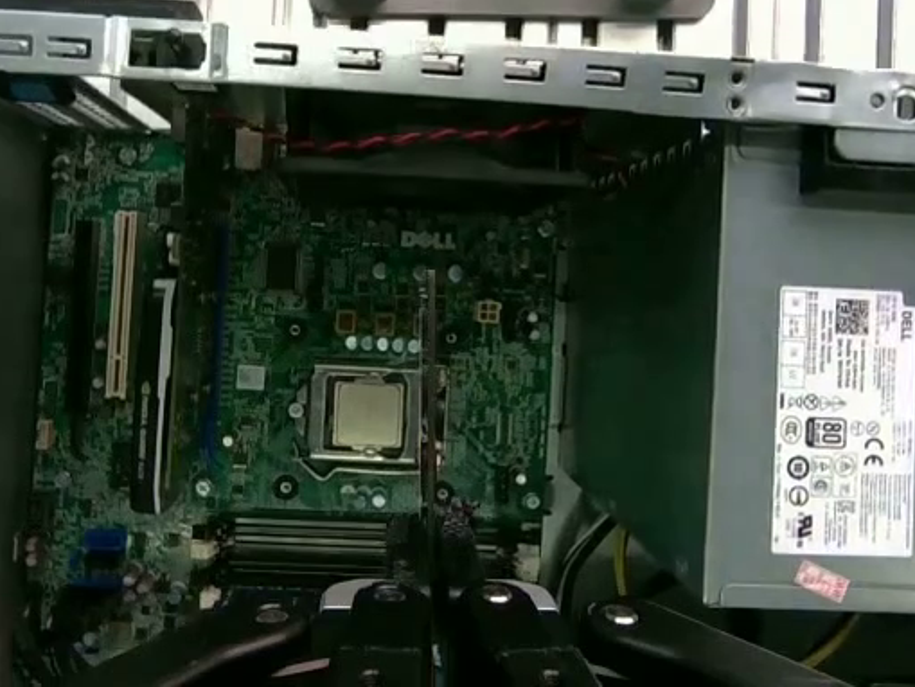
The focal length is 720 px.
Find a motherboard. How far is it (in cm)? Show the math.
Pixel: (304, 430)
Opposite edges: (41, 390), (545, 431)
Size in pixels = √((545 - 41)² + (431 - 390)²) = 506 px
Physical size ≈ 24.2 cm
Depth = focal length × physical size / size in pixels = 720 × 24.2 / 506 = 34.4 cm
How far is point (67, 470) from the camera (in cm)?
33.5
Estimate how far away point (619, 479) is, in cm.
27.4
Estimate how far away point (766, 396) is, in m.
0.207
